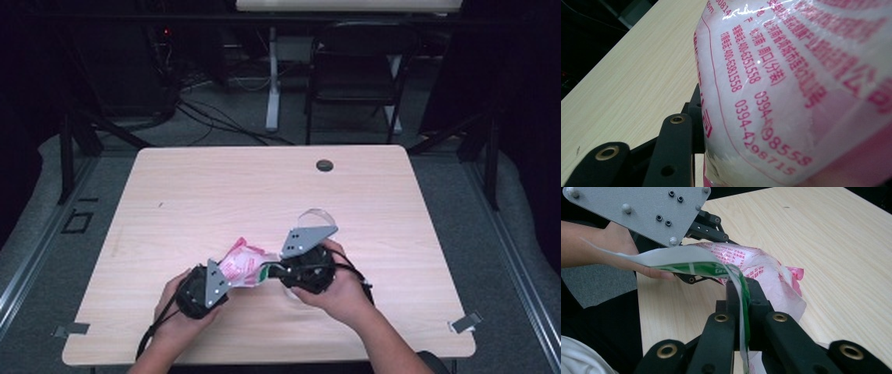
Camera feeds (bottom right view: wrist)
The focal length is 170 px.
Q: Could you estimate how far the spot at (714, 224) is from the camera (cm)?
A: Approximately 20.7 cm.
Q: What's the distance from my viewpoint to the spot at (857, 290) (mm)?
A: About 284 mm.
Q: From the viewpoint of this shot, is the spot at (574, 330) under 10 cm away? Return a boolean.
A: false
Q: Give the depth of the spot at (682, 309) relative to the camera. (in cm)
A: Close to 26.7 cm.
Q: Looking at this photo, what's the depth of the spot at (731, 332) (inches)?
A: 2.5 in, roughly.
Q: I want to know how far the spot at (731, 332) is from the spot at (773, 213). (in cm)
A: Estimated: 42.1 cm.
